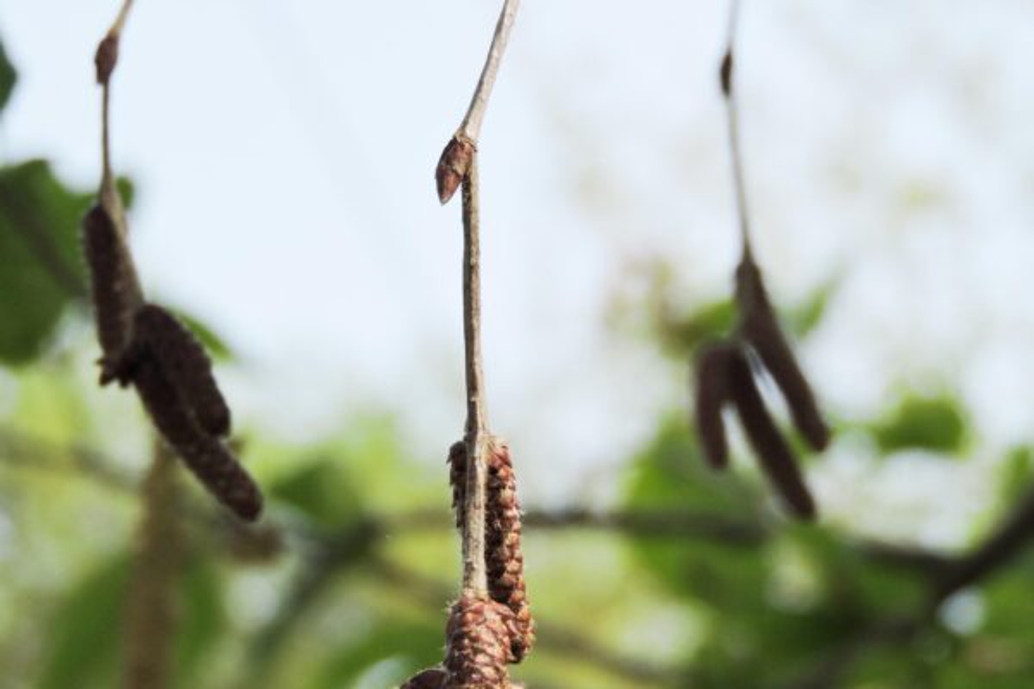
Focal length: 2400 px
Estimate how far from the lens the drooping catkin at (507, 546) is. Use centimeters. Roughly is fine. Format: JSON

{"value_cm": 27}

